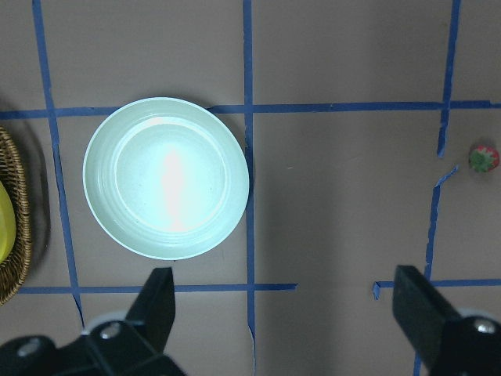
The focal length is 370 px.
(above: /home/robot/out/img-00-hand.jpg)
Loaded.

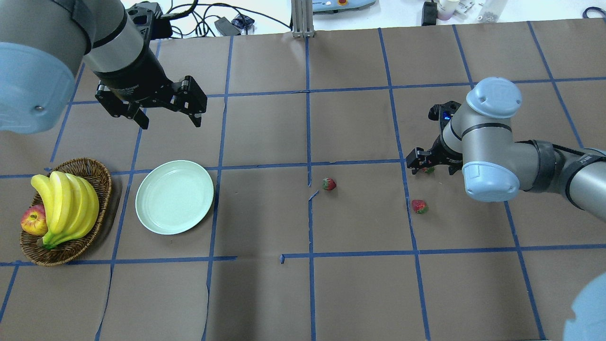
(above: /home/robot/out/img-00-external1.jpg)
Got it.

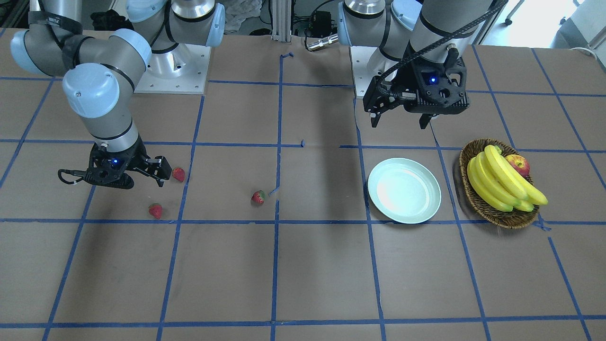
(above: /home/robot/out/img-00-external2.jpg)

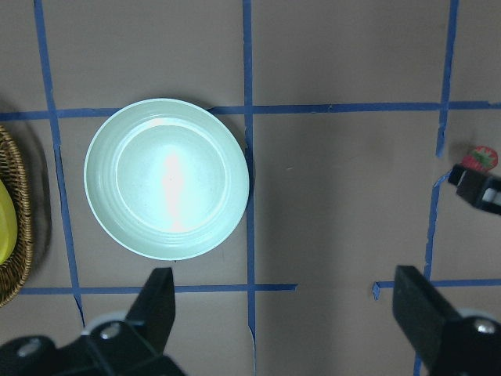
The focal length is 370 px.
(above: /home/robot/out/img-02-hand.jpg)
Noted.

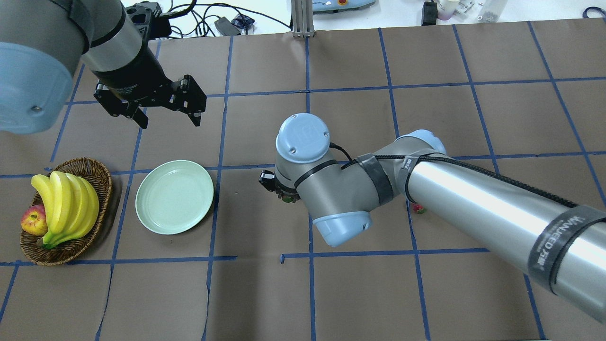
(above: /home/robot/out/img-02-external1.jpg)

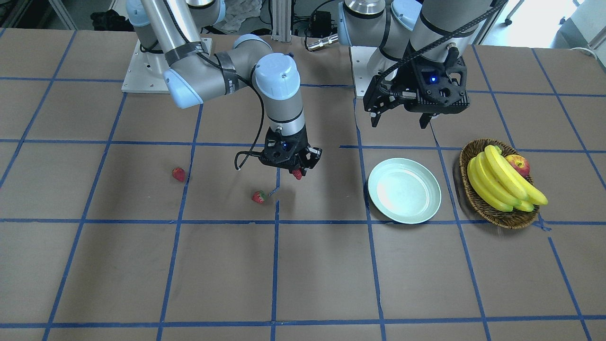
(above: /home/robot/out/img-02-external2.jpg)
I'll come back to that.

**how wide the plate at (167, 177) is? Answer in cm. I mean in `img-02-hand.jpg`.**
19.8 centimetres.

